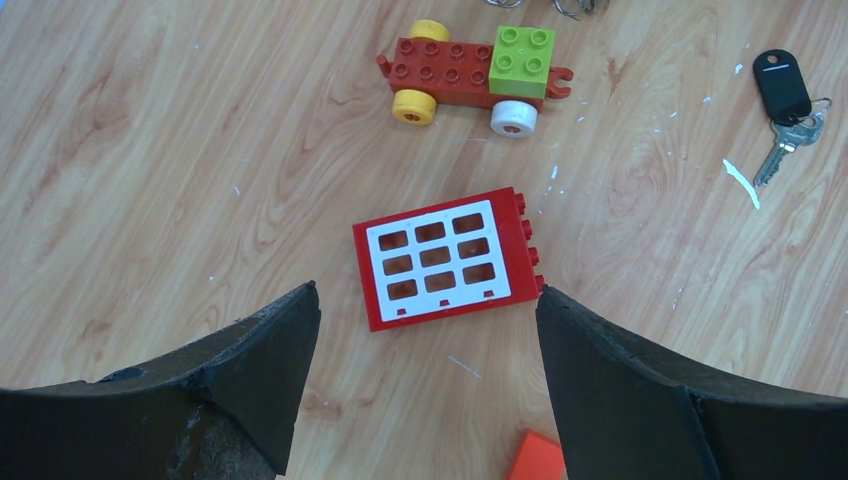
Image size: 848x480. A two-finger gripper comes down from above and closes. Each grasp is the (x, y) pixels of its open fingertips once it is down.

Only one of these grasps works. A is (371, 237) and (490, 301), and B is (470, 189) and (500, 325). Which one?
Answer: B

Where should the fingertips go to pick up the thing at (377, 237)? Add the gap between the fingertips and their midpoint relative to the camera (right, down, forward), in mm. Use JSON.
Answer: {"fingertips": [[437, 197], [465, 333]], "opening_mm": 86, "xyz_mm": [12, 12, 265]}

